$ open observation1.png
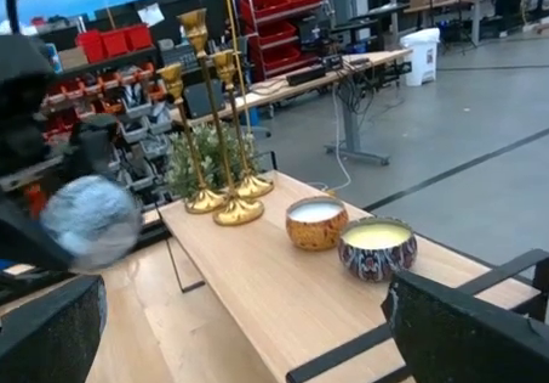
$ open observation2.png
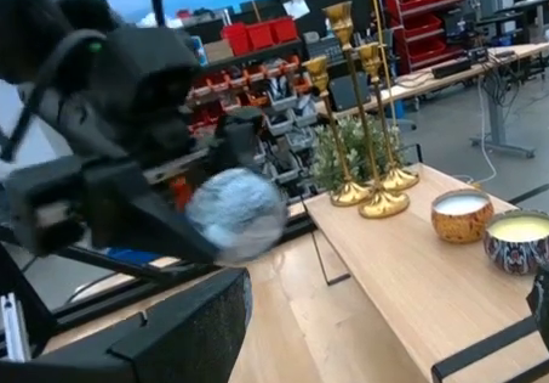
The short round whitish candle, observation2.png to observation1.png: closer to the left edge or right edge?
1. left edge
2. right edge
1
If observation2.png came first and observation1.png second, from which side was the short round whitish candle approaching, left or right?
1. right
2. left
1
